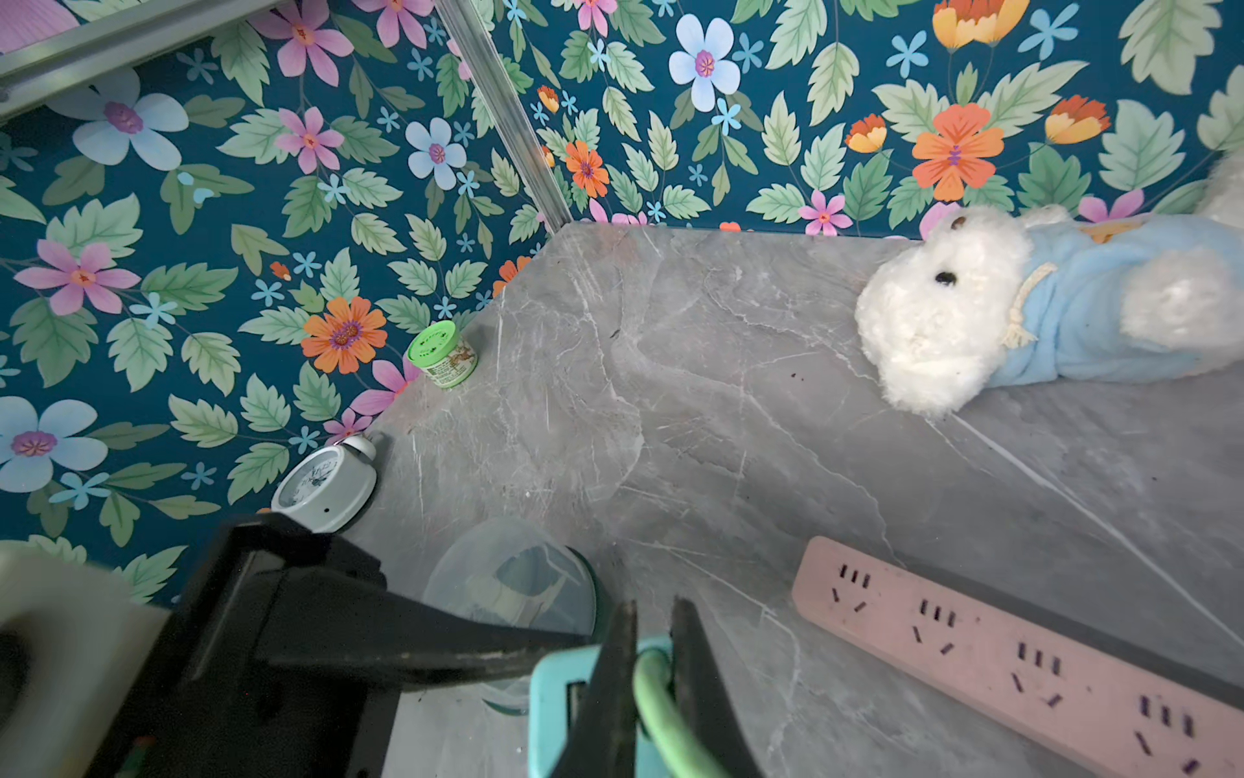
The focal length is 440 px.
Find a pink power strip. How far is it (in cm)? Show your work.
Location: (1125, 722)
Edges: (1000, 721), (1040, 626)
Size in pixels = sqrt((1040 - 1000)^2 + (721 - 626)^2) = 103 px
Actual size: about 4.7 cm
Distance = focal length * actual size / size in pixels = 440 * 4.7 / 103 = 20.1 cm
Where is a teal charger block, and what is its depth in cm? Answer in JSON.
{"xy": [564, 668], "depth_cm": 9.6}
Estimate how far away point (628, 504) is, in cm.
36.7
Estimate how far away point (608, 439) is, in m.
0.419
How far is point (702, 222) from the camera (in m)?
0.617
